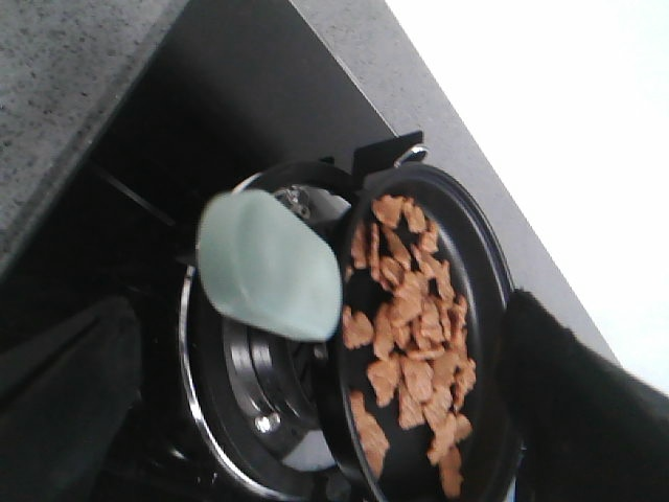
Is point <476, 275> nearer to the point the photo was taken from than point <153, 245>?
No
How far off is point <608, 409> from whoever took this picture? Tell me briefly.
I'd estimate 0.073 meters.
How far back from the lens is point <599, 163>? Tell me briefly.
I'd estimate 0.500 meters.
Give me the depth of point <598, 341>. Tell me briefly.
The camera is 0.765 meters from point <598, 341>.
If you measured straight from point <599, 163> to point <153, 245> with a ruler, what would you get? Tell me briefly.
The distance is about 0.439 meters.
